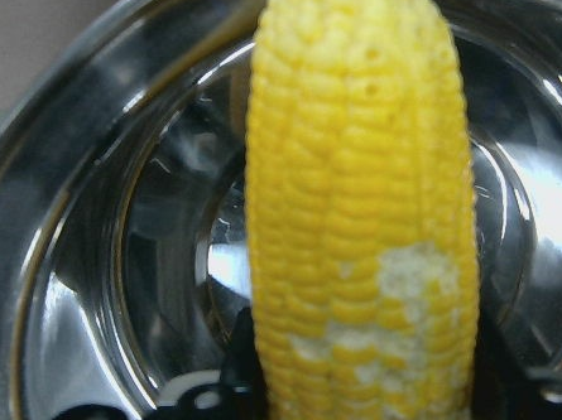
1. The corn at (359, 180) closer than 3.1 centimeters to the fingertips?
Nope.
